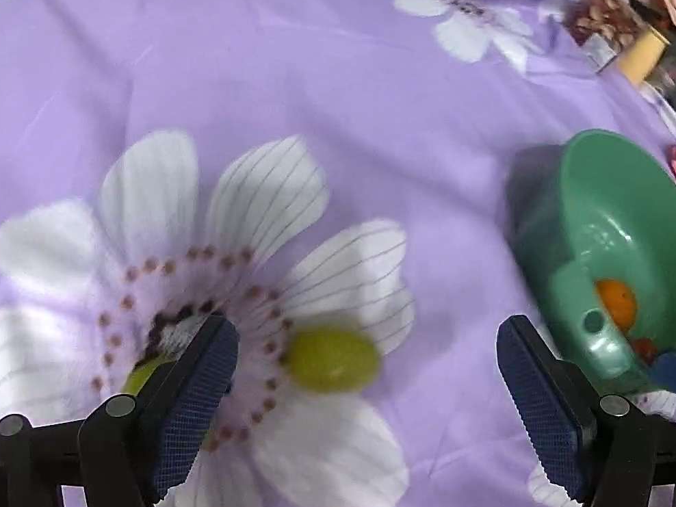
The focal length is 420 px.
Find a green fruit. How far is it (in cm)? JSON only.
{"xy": [325, 359], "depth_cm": 18.2}
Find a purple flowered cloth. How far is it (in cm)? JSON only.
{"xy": [82, 155], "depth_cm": 19.3}
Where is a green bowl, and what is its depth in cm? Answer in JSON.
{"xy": [610, 213], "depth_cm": 33.7}
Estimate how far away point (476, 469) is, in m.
0.197
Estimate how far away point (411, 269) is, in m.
0.230
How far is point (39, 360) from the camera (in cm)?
13.4
